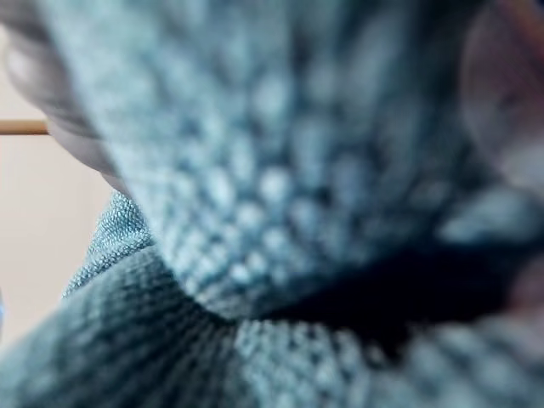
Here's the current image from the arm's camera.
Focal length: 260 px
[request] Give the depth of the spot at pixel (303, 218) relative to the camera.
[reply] It's about 4.7cm away.
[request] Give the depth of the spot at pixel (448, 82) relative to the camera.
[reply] It's about 3.0cm away.
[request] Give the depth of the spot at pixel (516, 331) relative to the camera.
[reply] It's about 3.6cm away.
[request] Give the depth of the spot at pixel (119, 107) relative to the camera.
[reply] It's about 4.5cm away.
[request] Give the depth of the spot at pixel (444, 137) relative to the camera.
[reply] It's about 3.2cm away.
